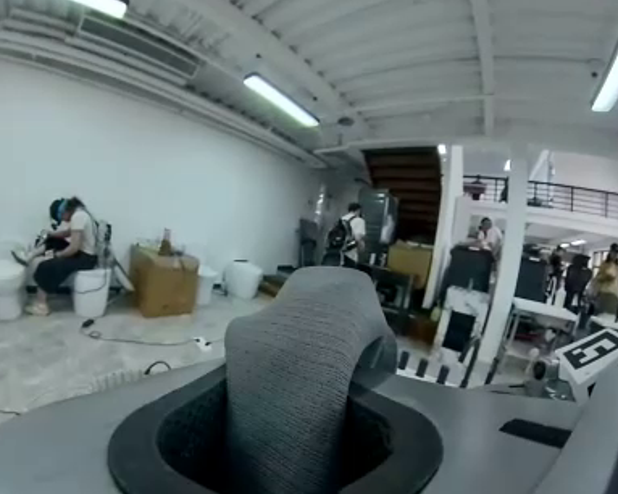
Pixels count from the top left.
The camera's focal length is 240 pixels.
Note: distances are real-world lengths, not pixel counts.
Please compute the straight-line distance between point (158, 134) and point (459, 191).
I'd say 4.93 meters.
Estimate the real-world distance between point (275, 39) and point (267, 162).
That's roughly 2.39 meters.
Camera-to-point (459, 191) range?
The camera is 4.17 meters from point (459, 191).
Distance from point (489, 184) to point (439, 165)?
I get 5.54 meters.
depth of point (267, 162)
Its depth is about 4.11 meters.
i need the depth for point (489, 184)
Estimated at 7.41 meters.
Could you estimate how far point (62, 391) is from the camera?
Maybe 0.85 meters.
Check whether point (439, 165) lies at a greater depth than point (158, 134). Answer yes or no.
yes
